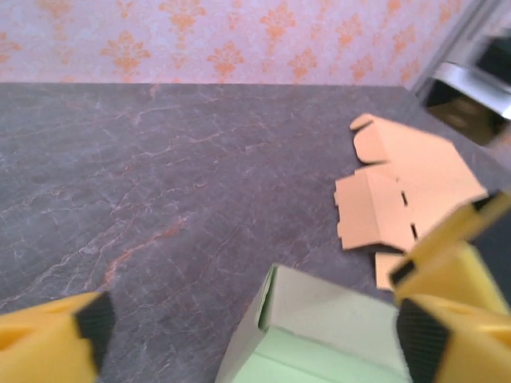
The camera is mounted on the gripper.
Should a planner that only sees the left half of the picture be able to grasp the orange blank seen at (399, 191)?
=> No
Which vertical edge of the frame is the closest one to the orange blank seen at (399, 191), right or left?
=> Right
